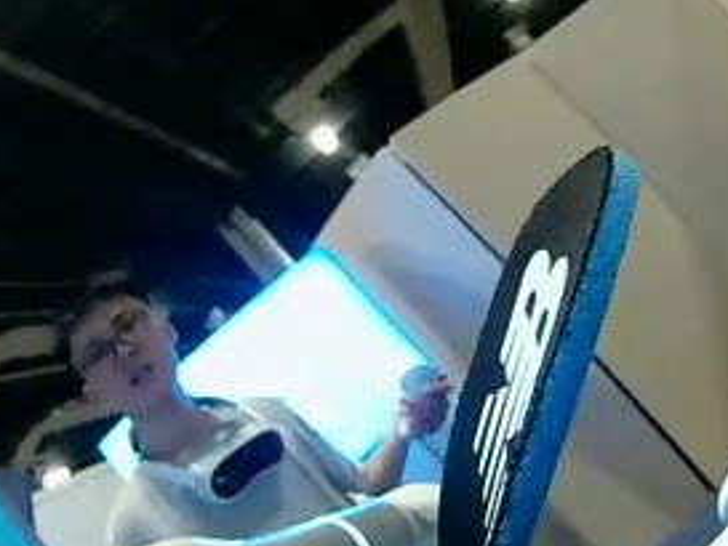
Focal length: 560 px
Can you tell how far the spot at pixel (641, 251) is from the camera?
I'd say 1.766 m.
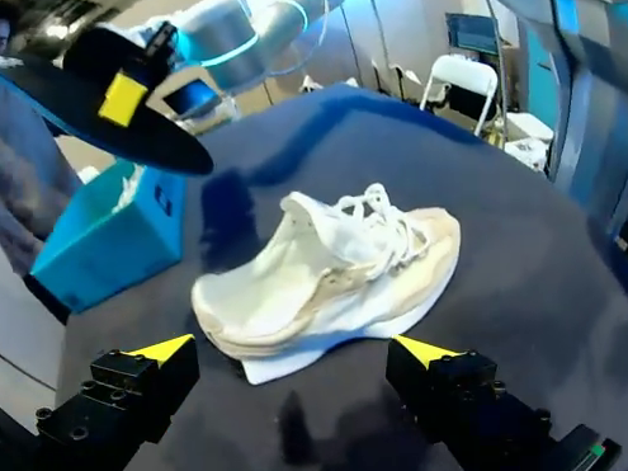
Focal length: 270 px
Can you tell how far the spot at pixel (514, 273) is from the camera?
I'd say 0.258 m.
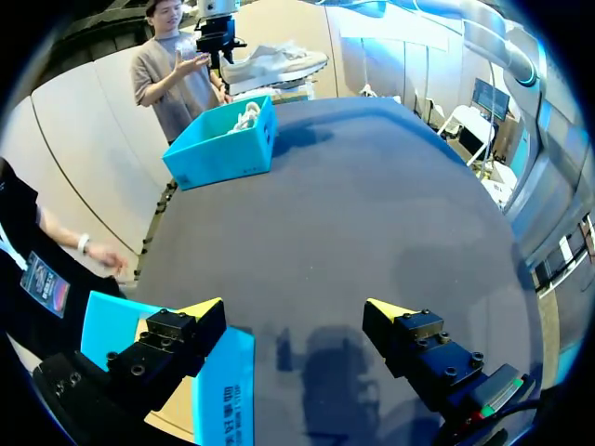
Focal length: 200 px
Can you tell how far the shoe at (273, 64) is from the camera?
I'd say 0.358 m.
